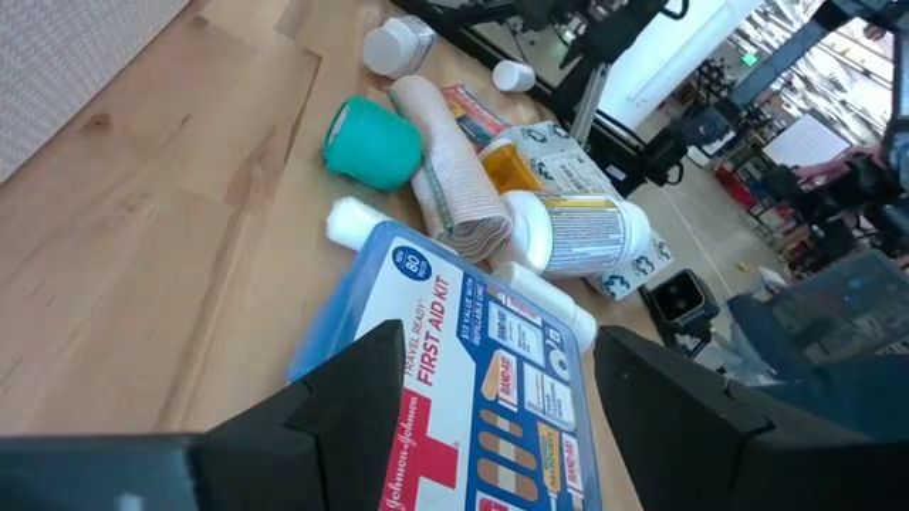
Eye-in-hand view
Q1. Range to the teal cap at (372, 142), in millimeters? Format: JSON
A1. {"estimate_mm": 326}

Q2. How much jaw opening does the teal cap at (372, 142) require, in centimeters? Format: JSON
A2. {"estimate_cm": 7.1}

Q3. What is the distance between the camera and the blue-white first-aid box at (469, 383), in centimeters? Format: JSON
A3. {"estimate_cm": 20.3}

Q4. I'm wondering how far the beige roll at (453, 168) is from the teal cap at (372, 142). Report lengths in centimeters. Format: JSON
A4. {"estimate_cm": 6.5}

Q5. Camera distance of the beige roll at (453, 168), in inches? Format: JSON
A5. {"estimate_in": 13.9}

